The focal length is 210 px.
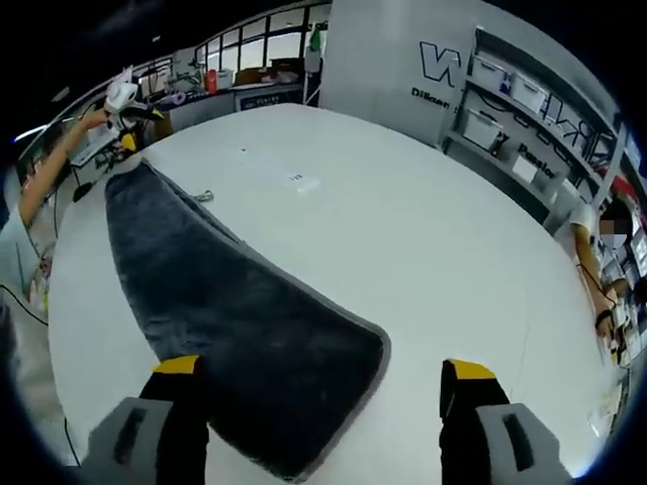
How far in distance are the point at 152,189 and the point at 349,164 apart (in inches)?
16.81

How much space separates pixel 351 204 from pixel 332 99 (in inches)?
98.47

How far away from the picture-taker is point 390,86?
5.226 ft

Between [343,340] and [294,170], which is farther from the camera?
[294,170]

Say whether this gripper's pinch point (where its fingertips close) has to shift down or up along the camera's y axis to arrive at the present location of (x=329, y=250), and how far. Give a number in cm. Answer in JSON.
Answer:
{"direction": "up", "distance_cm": 6.8}

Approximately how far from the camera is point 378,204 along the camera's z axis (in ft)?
1.132

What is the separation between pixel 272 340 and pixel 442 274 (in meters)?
0.232

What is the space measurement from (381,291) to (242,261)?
164mm

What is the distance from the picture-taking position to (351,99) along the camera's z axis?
1915 millimetres

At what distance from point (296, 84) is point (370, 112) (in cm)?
94.6

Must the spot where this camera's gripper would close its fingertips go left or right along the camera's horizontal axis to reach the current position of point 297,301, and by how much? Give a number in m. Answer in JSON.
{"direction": "left", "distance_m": 0.038}

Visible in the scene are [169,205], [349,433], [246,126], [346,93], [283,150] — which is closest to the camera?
[349,433]

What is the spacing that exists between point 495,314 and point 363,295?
8.11 inches

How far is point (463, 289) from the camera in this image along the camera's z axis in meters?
0.250

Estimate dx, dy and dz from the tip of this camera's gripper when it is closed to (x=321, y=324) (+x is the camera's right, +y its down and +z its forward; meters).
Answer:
(-0.014, 0.006, 0.066)

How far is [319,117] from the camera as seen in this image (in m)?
0.713

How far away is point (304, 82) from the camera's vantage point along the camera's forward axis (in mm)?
1879

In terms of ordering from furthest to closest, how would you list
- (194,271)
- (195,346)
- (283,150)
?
(283,150) → (194,271) → (195,346)

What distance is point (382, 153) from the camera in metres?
0.510

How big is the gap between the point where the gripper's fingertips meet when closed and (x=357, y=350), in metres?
0.063

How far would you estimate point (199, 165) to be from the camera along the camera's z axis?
0.404m

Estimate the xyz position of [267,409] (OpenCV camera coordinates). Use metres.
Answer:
(-0.046, 0.119, 0.134)

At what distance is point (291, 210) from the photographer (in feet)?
1.028

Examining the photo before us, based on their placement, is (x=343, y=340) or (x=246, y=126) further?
(x=246, y=126)

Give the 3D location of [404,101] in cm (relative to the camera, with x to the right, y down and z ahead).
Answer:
(81.4, -161.6, 161.2)

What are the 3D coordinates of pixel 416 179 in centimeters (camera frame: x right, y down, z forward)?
(20.9, -18.5, 43.2)

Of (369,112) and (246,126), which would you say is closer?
(246,126)
